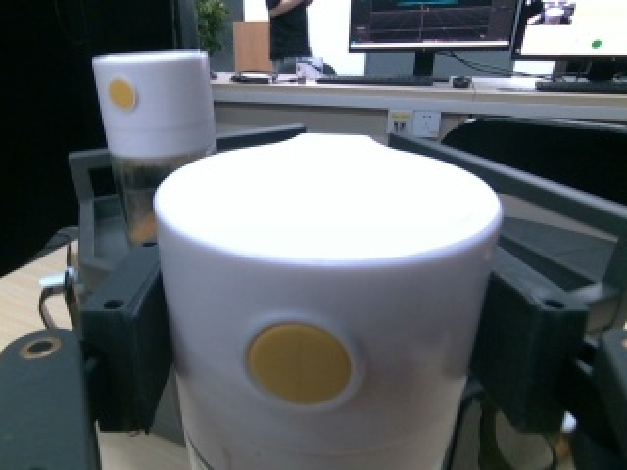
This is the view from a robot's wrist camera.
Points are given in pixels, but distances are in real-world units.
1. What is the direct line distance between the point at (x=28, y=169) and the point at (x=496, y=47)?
5.8 feet
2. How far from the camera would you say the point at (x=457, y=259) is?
0.2 feet
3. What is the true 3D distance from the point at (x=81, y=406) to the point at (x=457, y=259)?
0.2 feet
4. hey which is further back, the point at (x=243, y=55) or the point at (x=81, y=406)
The point at (x=243, y=55)
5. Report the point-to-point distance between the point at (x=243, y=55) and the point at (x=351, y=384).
13.5 feet
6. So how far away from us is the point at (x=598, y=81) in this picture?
5.1 feet
